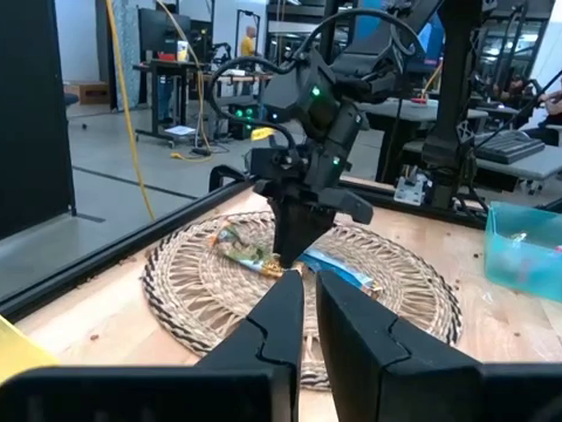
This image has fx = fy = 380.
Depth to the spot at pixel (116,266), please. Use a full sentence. The spot at pixel (116,266) has a depth from the camera of 44.7 cm.
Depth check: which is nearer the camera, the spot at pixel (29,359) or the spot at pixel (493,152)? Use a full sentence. Between the spot at pixel (29,359) and the spot at pixel (493,152), the one more in the foreground is the spot at pixel (29,359).
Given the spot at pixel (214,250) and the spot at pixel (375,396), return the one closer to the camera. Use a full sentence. Of the two, the spot at pixel (214,250) and the spot at pixel (375,396), the one nearest the camera is the spot at pixel (375,396).
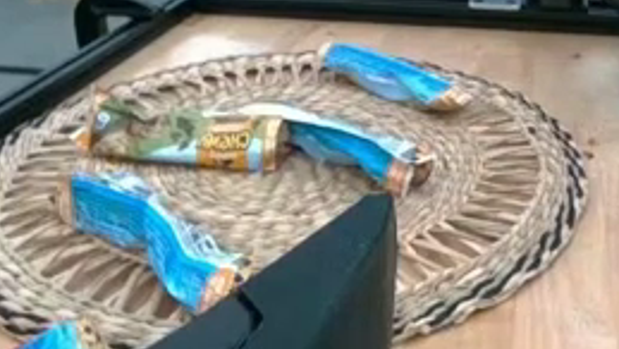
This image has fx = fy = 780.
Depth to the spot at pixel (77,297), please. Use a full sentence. The spot at pixel (77,297) has a depth from the camera of 39.6 cm.
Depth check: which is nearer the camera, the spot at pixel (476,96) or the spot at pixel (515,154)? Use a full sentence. Between the spot at pixel (476,96) and the spot at pixel (515,154), the one more in the foreground is the spot at pixel (515,154).
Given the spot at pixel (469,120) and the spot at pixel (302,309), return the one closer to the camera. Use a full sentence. Of the two, the spot at pixel (469,120) and the spot at pixel (302,309), the one nearest the camera is the spot at pixel (302,309).
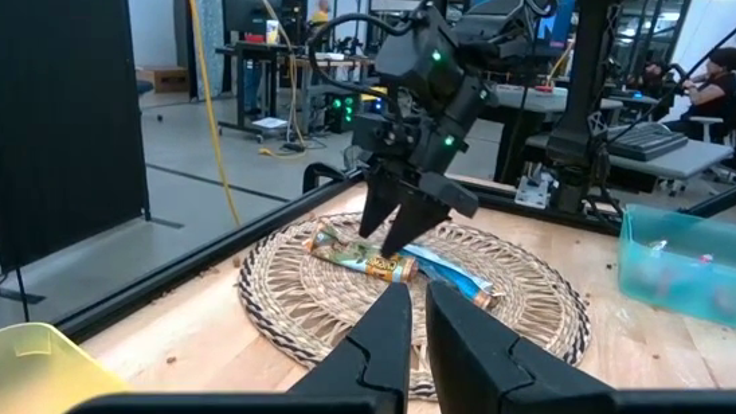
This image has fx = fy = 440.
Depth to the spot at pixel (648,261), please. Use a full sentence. The spot at pixel (648,261) has a depth from the camera of 48.9 cm.
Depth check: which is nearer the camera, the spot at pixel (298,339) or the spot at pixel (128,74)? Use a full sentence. Between the spot at pixel (298,339) and the spot at pixel (128,74), the one more in the foreground is the spot at pixel (298,339).
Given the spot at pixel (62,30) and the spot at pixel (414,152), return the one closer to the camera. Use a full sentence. Of the two, the spot at pixel (62,30) and the spot at pixel (414,152), the one nearest the camera is the spot at pixel (414,152).
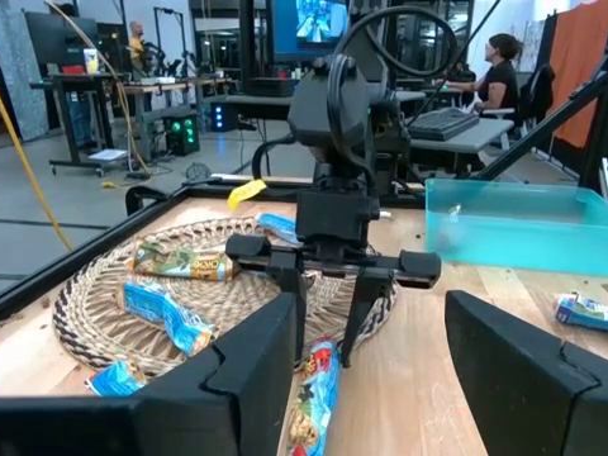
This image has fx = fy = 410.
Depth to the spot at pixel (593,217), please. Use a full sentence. The spot at pixel (593,217) has a depth from the camera of 57.4 cm.
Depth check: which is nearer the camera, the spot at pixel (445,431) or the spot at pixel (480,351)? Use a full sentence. Between the spot at pixel (445,431) and the spot at pixel (480,351), the one more in the foreground is the spot at pixel (480,351).
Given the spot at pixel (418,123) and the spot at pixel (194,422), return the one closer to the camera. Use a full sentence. Of the two, the spot at pixel (418,123) and the spot at pixel (194,422), the one nearest the camera is the spot at pixel (194,422).
